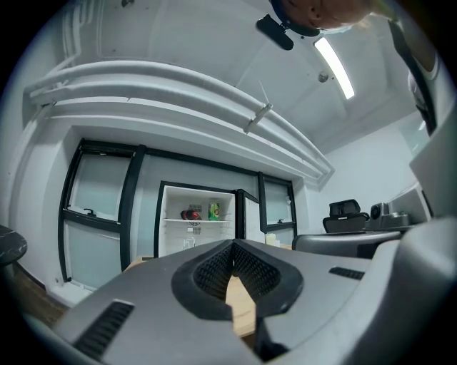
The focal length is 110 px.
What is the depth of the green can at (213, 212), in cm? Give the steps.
True size ≈ 10.6 cm
Edges: (213, 202), (213, 220)
Size in pixels = 220 - 202 = 18 px
Depth = focal length * true size / size in pixels = 110 * 10.6 / 18 = 64.8 cm
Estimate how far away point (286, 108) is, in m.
1.876
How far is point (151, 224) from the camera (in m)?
0.884
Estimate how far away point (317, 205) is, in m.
2.021
